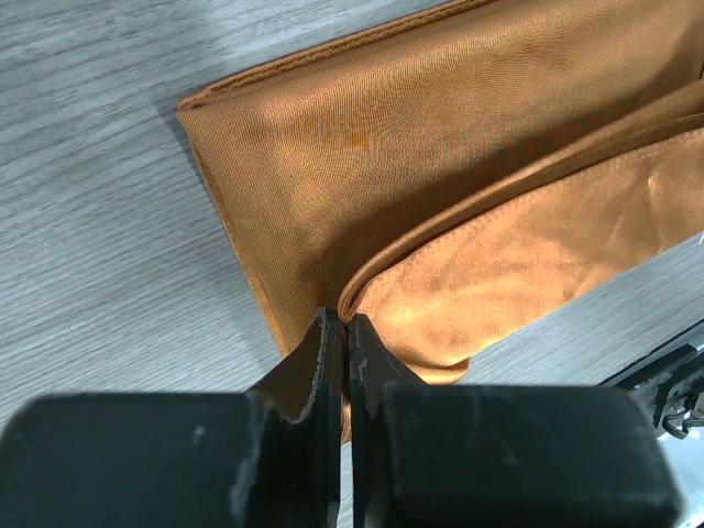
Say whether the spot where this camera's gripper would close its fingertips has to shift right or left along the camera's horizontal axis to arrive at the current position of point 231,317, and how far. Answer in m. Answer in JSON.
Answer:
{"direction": "left", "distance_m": 0.043}

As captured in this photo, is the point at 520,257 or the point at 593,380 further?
the point at 593,380

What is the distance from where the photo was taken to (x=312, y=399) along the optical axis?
0.243 ft

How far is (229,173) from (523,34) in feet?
0.376

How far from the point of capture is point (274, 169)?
140 millimetres

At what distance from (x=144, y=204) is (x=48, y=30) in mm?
48

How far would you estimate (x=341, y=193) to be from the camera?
0.156 meters

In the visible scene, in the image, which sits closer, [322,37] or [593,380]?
[322,37]

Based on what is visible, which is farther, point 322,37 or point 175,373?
point 175,373

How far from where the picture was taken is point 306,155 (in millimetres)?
143

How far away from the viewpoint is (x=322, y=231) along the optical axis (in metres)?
0.159

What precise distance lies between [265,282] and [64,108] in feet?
0.263

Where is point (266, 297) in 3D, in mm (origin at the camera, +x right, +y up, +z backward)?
(-33, -12, -164)

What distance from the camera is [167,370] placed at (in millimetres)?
163

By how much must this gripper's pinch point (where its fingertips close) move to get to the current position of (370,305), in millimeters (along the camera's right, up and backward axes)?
(10, 3, -25)

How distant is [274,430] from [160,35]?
11.4 cm

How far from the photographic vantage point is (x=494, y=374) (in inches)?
10.19

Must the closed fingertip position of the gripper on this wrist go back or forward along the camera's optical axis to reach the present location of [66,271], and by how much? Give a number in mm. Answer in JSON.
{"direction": "back", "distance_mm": 18}

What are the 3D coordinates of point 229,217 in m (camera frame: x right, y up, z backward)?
(-0.041, 0.016, -0.144)

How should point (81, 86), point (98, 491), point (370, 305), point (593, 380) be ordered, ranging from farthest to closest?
point (593, 380) → point (370, 305) → point (81, 86) → point (98, 491)

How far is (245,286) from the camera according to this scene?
0.526 feet

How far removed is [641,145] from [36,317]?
25.6cm

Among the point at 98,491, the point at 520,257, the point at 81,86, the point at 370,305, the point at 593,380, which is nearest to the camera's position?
the point at 98,491

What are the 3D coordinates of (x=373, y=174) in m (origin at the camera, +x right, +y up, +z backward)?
(0.007, 0.034, -0.158)

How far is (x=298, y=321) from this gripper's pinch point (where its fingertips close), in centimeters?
2.8

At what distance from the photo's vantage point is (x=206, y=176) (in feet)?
0.441
